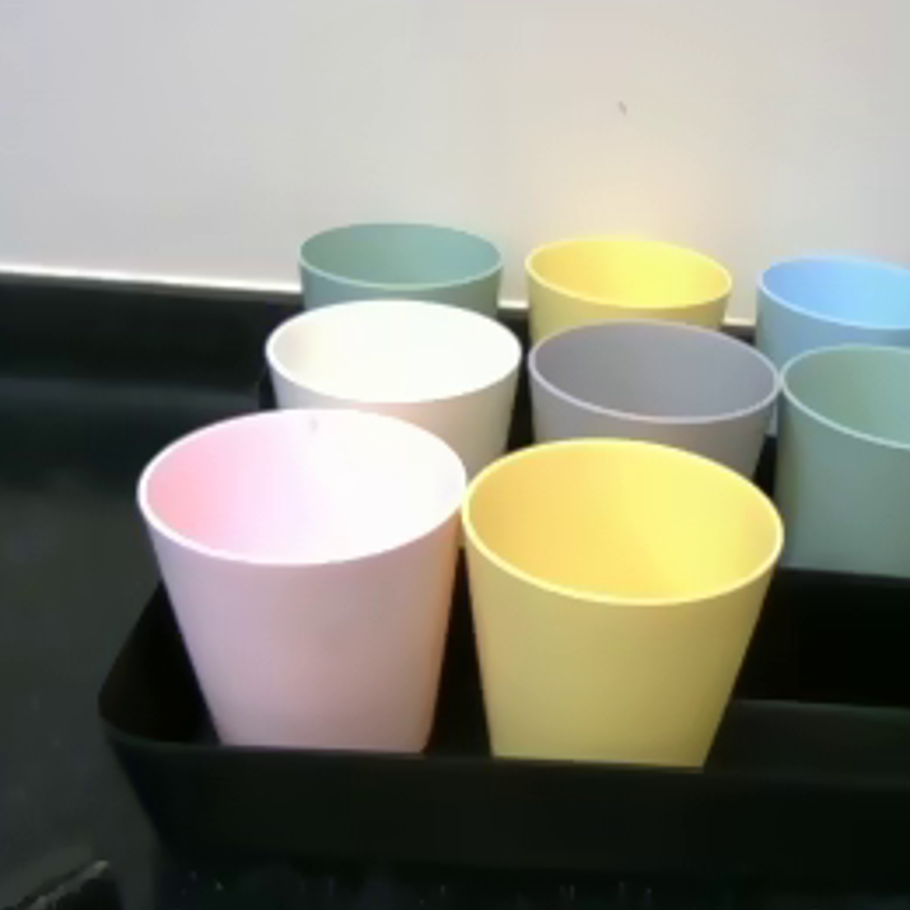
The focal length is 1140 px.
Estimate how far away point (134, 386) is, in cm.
49.4
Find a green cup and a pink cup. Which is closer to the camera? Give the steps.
Green cup: pixel (369, 260), depth ~ 42.9 cm
Pink cup: pixel (299, 502), depth ~ 30.3 cm
Comparison: 30.3 < 42.9
Closer: pink cup
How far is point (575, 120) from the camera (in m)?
0.442
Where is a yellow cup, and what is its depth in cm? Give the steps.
Pixel: (624, 537)
Endpoints: (623, 442), (623, 761)
Size in the image = 761 - 442 = 319 px
True size ~ 8.2 cm
Distance from the camera = focal length * true size / size in the image = 1140 * 8.2 / 319 = 29.3 cm
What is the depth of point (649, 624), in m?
0.241
